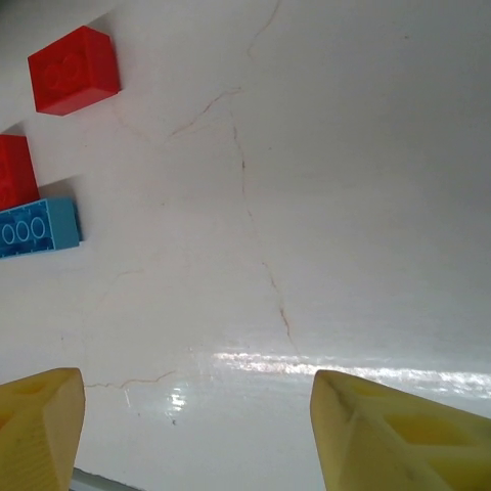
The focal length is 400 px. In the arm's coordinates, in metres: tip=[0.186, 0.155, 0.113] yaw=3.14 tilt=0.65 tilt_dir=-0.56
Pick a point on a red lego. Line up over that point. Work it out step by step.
Red lego: pixel (75, 72)
Spot straight below the gripper: (320, 295)
Offset right in the picture ≈ -0.126 m
Offset up in the picture ≈ 0.107 m
Picture right, in the arm's axes = (cos(yaw), sin(yaw)) = (cos(3.14), sin(3.14)) = (-1.000, 0.002)
Picture up, in the arm's axes = (-sin(yaw), cos(yaw)) = (-0.002, -1.000)
Move = offset right × picture right + offset up × picture up = -0.126 × (-1.000, 0.002) + 0.107 × (-0.002, -1.000) = (0.126, -0.107) m
New position = tip + move = (0.186, 0.155) + (0.126, -0.107) = (0.312, 0.048) m
Distance to move = √(0.126² + (-0.107)²) = 0.165 m
Lined up before moving (within 0.02 m)? 0.165 ≥ 0.02, so no
